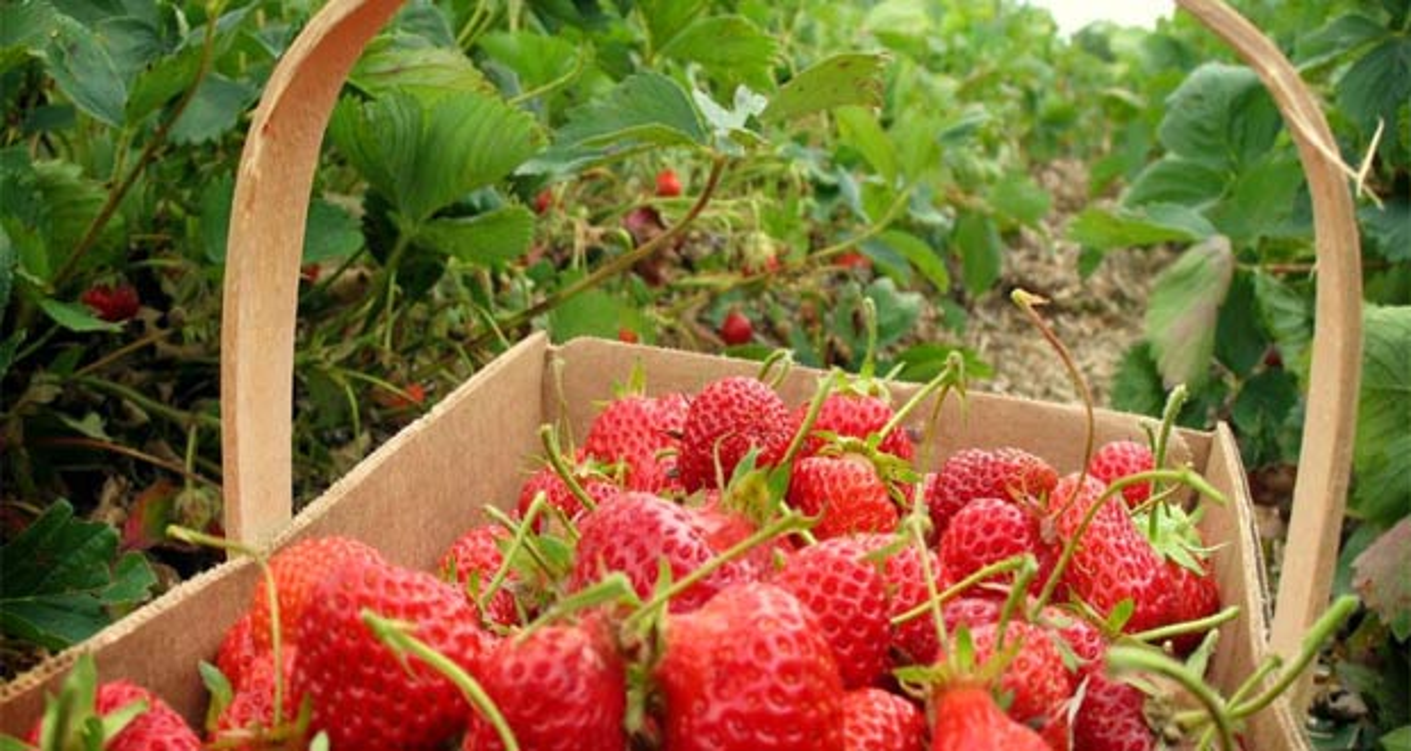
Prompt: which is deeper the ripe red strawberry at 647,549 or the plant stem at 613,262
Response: the plant stem

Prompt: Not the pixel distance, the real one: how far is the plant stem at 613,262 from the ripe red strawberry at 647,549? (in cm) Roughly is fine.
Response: 31 cm

